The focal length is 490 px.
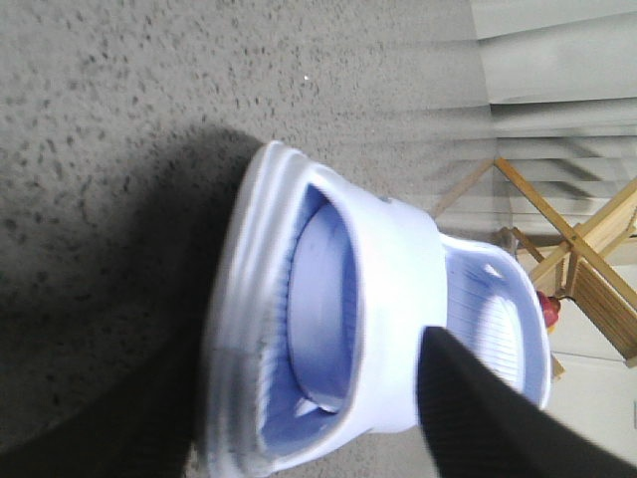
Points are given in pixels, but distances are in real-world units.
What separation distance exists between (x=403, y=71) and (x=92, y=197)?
27.5cm

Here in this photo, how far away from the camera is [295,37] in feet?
0.673

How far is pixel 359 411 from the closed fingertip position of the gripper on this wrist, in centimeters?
2.3

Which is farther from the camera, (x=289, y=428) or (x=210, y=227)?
(x=210, y=227)

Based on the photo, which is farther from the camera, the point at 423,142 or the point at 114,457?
the point at 423,142

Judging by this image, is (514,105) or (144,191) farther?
(514,105)

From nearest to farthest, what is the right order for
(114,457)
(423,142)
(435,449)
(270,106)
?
(114,457), (435,449), (270,106), (423,142)

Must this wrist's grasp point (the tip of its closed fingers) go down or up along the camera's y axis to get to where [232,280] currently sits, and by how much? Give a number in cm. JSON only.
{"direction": "up", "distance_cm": 1.8}

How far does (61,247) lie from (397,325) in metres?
0.090

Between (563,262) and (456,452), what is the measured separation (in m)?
0.874

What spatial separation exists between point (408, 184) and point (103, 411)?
326 millimetres

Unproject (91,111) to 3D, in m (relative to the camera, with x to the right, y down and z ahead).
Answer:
(-0.054, -0.026, 0.118)

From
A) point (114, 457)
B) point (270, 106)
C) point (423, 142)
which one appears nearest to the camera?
point (114, 457)

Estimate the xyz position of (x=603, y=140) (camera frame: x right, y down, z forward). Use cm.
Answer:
(53.4, -14.7, 93.0)

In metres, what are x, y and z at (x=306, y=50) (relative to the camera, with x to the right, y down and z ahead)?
(-0.006, -0.074, 0.215)

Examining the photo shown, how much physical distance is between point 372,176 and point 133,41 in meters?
0.193

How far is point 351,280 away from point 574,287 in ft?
3.156

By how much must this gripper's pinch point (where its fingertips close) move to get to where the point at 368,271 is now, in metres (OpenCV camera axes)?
(0.014, -0.019, 0.020)

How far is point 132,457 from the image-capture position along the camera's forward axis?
64 mm

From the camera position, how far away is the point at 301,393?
0.152m

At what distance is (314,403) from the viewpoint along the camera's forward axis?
15.3cm

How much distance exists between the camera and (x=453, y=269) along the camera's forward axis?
20.6 centimetres

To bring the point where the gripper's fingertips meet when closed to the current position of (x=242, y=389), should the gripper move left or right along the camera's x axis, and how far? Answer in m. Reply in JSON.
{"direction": "left", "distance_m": 0.018}

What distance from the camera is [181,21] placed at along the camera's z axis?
144 mm

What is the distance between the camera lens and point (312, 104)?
0.729 feet

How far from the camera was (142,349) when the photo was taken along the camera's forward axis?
0.137 meters

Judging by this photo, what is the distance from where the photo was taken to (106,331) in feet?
0.411
